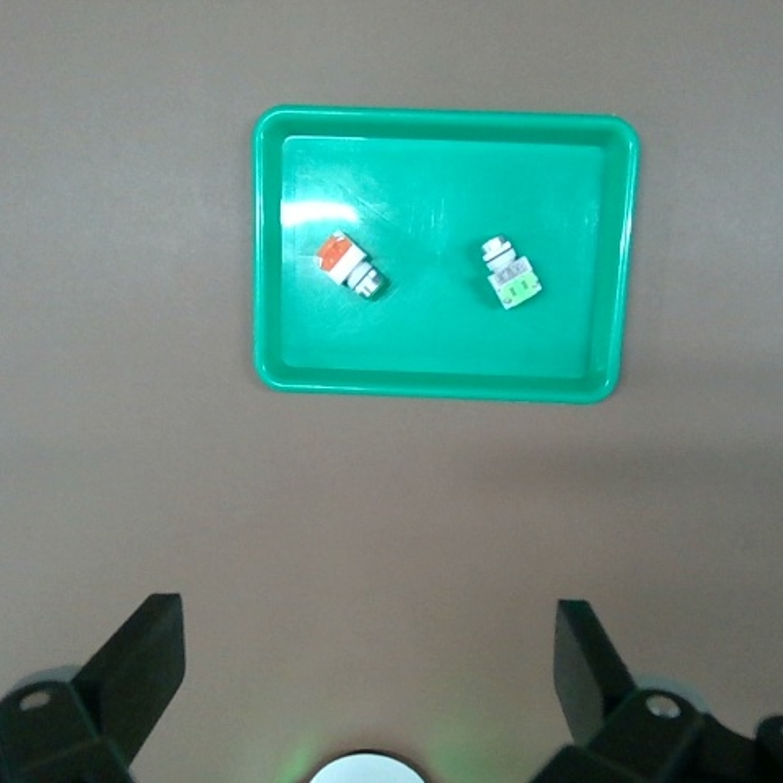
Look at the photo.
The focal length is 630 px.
Give the pixel coordinates of the tray.
437,367
